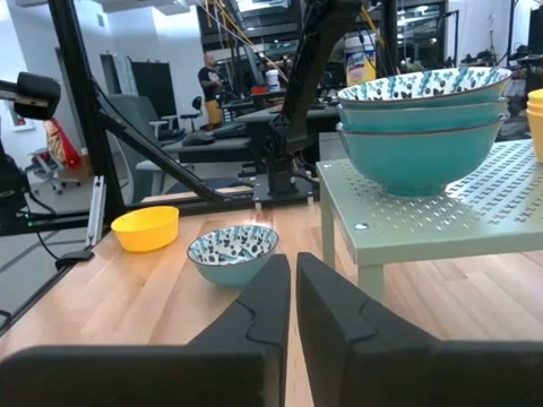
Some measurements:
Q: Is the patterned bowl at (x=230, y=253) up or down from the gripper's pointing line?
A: down
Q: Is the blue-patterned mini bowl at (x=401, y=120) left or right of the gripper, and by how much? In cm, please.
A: right: 8.0
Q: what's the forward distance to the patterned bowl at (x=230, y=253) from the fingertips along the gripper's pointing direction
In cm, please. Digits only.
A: 36.9
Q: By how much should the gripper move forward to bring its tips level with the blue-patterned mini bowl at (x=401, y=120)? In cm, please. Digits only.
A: 14.1
